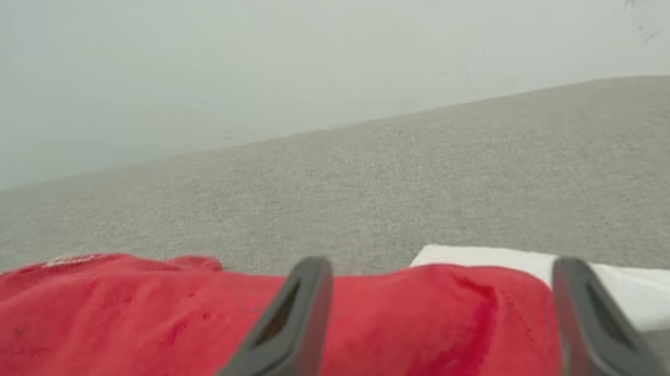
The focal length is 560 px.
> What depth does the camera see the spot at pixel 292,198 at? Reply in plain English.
0.370 m.
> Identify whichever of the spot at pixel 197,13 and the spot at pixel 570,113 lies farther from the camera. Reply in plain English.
The spot at pixel 197,13, by depth.
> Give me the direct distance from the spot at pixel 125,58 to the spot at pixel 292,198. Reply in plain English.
About 0.329 m.
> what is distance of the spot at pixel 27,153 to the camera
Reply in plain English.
I'd estimate 0.666 m.
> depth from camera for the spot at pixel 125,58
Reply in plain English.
Estimated at 0.611 m.
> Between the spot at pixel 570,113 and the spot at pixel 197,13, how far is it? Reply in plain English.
Close to 0.375 m.
